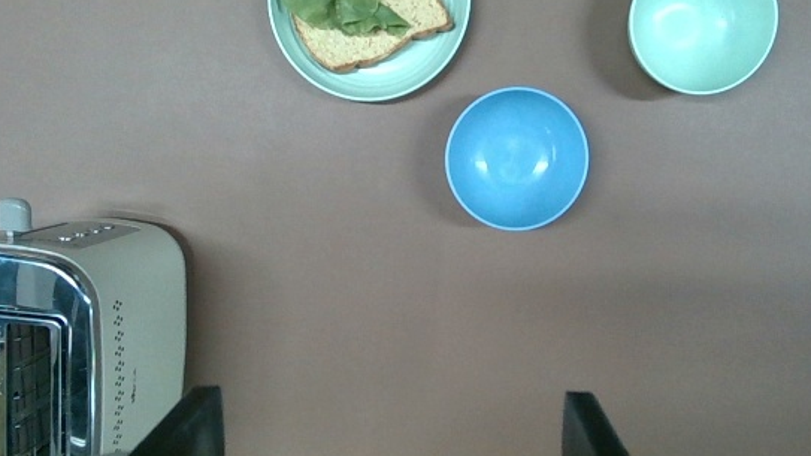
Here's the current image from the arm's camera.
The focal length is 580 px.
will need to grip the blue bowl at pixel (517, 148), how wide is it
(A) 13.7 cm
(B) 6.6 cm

A

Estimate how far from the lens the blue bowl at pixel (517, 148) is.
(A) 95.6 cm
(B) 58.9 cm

B

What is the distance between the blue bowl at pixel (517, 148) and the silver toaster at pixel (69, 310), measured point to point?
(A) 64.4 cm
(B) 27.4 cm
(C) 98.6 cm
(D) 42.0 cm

D

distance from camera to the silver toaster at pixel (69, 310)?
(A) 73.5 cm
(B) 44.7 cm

B

